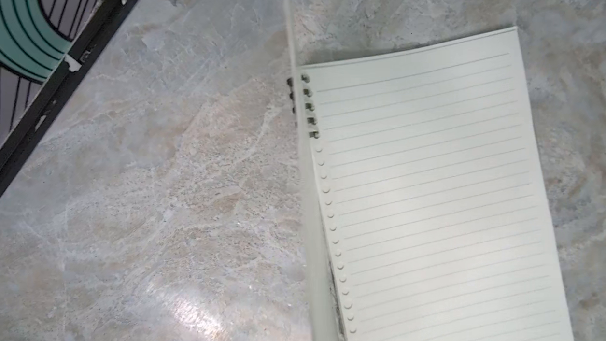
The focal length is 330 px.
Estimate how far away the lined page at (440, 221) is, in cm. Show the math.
Physical size: about 18.4 cm
Endpoints: (327, 243), (547, 202)
Size in the image = sqrt((547 - 327)^2 + (243 - 202)^2) = 224 px
Depth = focal length * physical size / size in the image = 330 * 18.4 / 224 = 27.1 cm
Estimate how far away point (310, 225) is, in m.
0.26
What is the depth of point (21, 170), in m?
0.26
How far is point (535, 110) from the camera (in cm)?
26.7
